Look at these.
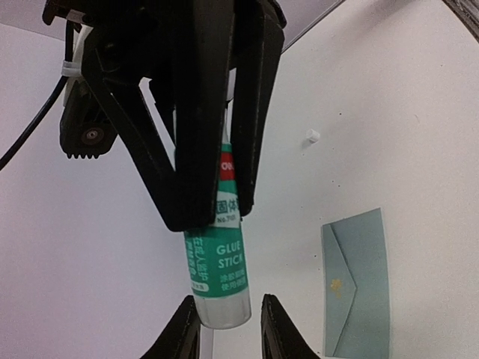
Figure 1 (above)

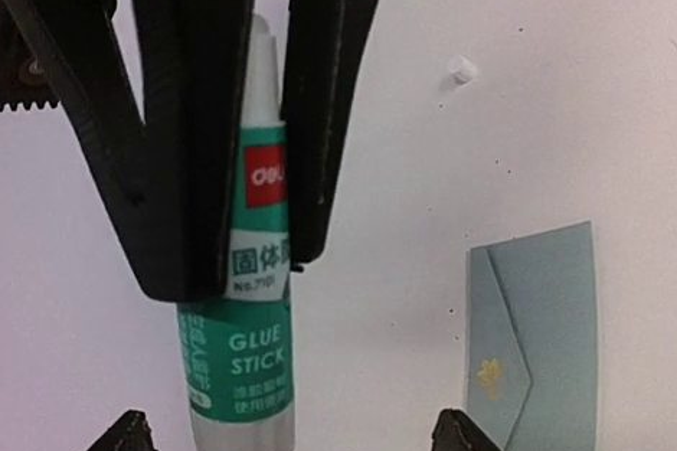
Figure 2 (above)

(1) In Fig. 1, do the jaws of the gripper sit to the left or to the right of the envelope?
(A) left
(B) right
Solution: A
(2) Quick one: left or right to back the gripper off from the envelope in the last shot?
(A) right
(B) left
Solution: B
